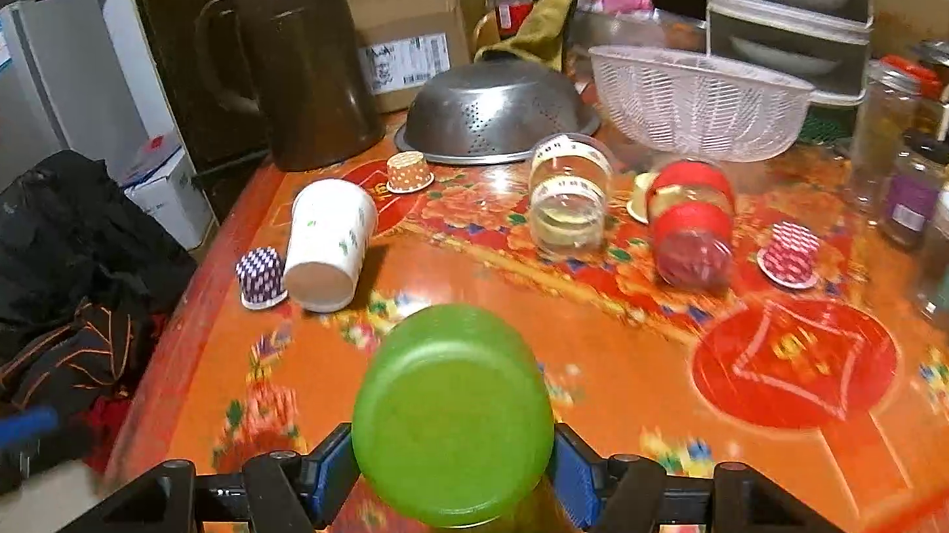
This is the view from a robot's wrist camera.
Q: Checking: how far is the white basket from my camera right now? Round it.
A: approx. 37 cm
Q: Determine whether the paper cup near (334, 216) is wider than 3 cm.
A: yep
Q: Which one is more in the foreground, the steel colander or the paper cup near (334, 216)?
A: the paper cup
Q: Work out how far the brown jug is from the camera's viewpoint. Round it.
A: approx. 47 cm
